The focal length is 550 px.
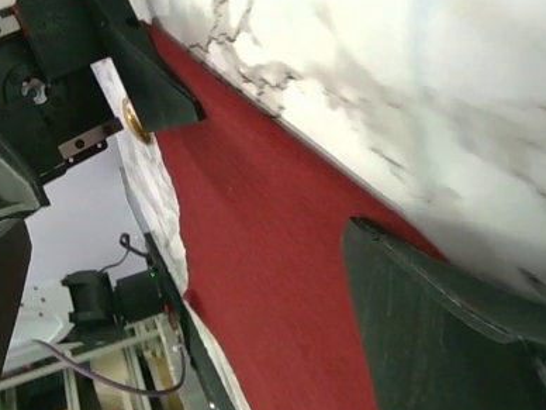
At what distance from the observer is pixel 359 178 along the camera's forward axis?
14.8 centimetres

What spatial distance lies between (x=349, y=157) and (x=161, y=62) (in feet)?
0.541

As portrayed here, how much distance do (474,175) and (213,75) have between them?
0.526ft

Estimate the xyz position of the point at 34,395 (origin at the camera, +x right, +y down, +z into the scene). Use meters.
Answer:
(-1.236, 0.986, 2.815)

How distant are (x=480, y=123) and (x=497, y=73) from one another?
1.0 cm

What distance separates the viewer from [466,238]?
115 mm

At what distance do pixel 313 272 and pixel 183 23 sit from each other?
0.458 ft

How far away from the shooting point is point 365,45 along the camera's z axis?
125 millimetres

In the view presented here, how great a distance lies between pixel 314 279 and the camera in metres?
0.198

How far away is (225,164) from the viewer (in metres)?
0.260

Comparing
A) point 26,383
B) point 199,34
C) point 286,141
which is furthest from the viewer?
point 26,383

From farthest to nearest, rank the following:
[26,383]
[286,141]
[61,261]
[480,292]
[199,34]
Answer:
[26,383] → [61,261] → [199,34] → [286,141] → [480,292]

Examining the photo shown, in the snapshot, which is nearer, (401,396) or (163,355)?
(401,396)

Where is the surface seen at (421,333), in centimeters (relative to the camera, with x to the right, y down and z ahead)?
(2.6, 2.2, 10.2)

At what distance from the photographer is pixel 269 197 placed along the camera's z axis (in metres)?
0.214

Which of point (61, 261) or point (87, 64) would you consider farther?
point (61, 261)

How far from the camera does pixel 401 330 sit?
0.112 meters

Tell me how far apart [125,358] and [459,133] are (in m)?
2.978

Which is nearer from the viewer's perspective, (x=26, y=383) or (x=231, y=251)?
(x=231, y=251)

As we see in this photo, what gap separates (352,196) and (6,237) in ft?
0.290

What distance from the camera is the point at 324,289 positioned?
19.3cm

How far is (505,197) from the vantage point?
0.101 metres

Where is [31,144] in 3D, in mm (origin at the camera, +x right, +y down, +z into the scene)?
(-135, -34, 295)
